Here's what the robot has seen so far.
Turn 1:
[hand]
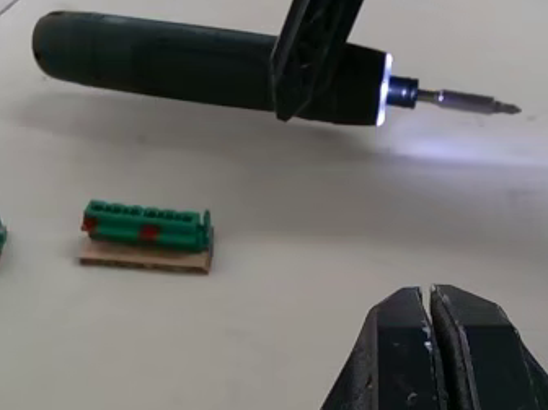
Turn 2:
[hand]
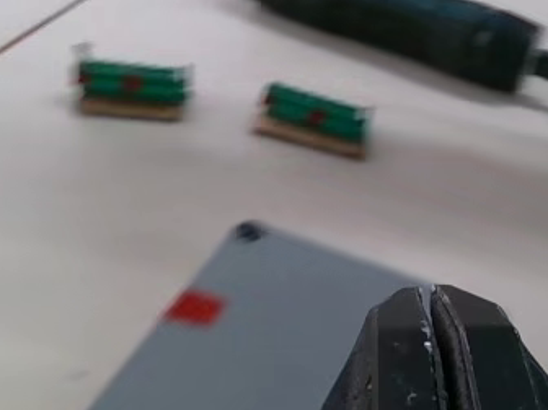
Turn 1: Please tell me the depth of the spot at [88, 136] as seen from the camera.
0.334 m
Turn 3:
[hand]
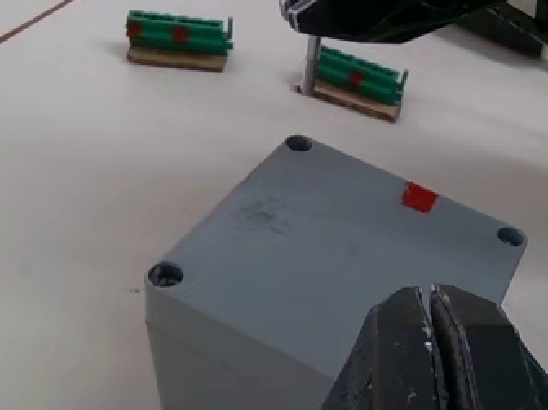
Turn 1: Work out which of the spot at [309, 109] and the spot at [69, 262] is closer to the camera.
the spot at [69, 262]
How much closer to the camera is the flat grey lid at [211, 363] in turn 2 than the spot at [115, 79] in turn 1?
0.199 m
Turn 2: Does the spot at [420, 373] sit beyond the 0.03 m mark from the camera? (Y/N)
Y
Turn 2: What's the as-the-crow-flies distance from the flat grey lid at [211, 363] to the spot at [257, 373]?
0.010 m
